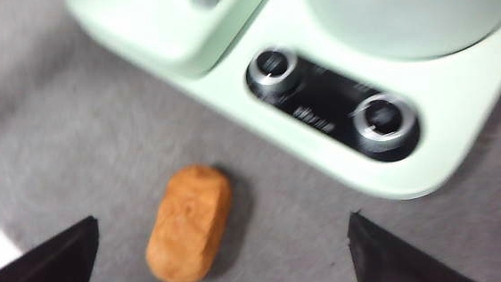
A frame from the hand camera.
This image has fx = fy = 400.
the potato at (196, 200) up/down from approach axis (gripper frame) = 84mm down
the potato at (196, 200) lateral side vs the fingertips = Left
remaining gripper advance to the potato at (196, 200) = 157mm
